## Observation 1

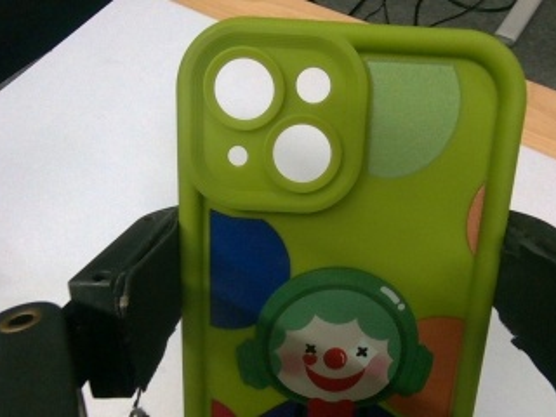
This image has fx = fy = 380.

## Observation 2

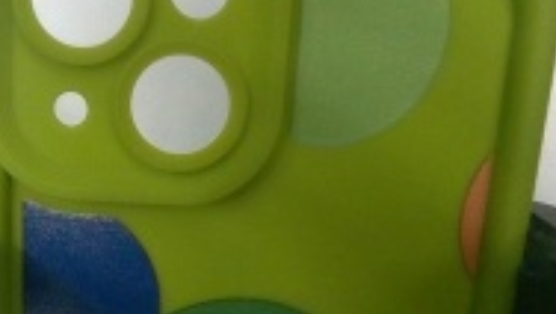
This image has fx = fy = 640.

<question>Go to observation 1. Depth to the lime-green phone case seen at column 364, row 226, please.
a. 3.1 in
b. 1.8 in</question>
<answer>a. 3.1 in</answer>
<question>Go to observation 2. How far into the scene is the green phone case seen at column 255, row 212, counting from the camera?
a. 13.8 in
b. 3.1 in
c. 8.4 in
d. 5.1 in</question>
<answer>b. 3.1 in</answer>
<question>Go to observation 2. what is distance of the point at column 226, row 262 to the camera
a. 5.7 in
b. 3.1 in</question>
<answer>b. 3.1 in</answer>
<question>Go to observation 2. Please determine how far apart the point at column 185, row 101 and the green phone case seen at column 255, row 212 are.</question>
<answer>0.6 in</answer>
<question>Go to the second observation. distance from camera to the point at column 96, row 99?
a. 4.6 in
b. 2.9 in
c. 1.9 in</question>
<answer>b. 2.9 in</answer>
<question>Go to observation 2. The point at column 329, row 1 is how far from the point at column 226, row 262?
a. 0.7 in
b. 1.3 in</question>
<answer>b. 1.3 in</answer>
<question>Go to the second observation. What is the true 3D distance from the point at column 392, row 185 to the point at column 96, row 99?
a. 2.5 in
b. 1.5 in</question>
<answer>b. 1.5 in</answer>
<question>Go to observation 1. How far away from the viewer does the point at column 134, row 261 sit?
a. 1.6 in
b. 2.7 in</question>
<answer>b. 2.7 in</answer>
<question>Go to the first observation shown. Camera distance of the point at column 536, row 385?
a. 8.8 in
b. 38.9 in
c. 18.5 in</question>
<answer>a. 8.8 in</answer>
